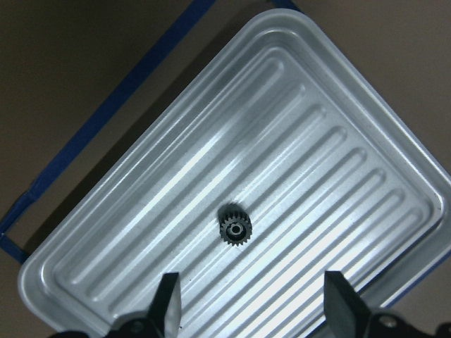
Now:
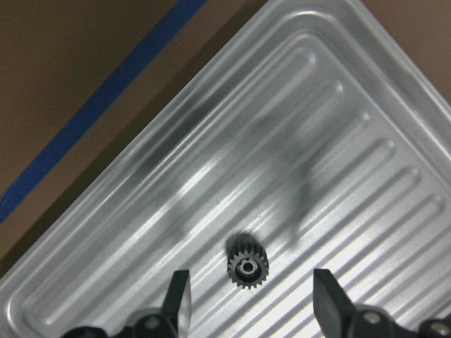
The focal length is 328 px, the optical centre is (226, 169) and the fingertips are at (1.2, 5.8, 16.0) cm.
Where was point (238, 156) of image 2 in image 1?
[226, 143]
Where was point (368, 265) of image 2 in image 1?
[329, 225]
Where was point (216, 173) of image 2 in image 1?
[209, 157]
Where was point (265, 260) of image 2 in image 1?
[249, 223]
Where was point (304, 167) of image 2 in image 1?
[278, 151]
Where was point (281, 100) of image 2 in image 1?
[258, 98]
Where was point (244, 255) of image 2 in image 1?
[232, 220]
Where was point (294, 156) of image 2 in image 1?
[269, 142]
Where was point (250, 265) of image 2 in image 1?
[237, 228]
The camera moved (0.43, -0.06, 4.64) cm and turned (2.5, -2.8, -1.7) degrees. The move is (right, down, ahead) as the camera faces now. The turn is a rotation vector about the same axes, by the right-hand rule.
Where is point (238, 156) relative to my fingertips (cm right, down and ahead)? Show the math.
Same point in image 1: (226, 143)
Lens distortion: small
Without the rotation = (226, 143) rotated by (-2.5, 2.8, 1.7) degrees = (243, 158)
Shift in x = 243 - 238 = 5 px, too small to triangulate
Depth by eye ≈ 17.0 cm
Right of the camera = (x - centre x) × depth / focal length = (238 - 226) × 17.0 / 328 = 0.6 cm
Down from the camera = (y - centre y) × depth / focal length = (156 - 169) × 17.0 / 328 = -0.7 cm
Offset = (right, down, depth) - fingertips = (0.6, -0.7, 17.0) - (1.2, 5.8, 16.0) = (-0.6, -6.5, 1.0) cm
Between the fingers? no
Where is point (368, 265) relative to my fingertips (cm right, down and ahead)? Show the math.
Same point in image 1: (329, 225)
Lens distortion: small
Without the rotation = (329, 225) rotated by (-2.5, 2.8, 1.7) degrees = (346, 244)
Shift in x = 346 - 368 = -22 px
Pixels from centre = 346 - 226 = 120 px
Depth = (focal length × move right - pixels from centre × move ahead) / shift = (328 × 0.43 - 120 × 4.64) / (-22) = (141.04 - 556.8) / (-22) = -415.76 / (-22) = 18.9 cm
Right of the camera = (x - centre x) × depth / focal length = (368 - 226) × 18.9 / 328 = 8.2 cm
Down from the camera = (y - centre y) × depth / focal length = (265 - 169) × 18.9 / 328 = 5.5 cm
Offset = (right, down, depth) - fingertips = (8.2, 5.5, 18.9) - (1.2, 5.8, 16.0) = (7.0, -0.3, 2.9) cm
Between the fingers? no
